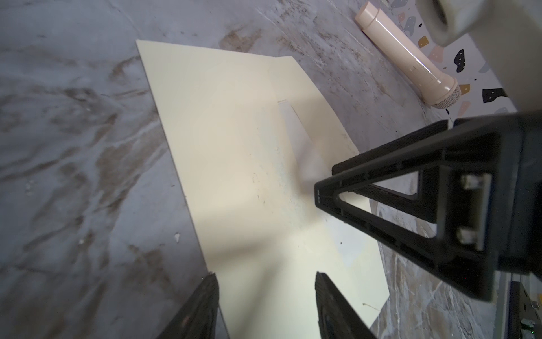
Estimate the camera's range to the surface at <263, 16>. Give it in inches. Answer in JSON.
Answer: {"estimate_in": 7.4}
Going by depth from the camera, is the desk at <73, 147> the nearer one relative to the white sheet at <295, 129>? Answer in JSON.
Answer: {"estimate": true}
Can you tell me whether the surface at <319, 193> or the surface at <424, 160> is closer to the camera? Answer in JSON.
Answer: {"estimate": "surface at <424, 160>"}
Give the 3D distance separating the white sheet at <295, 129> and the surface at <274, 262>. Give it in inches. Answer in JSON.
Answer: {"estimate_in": 4.0}
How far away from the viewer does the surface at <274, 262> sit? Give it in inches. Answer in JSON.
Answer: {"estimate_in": 4.6}
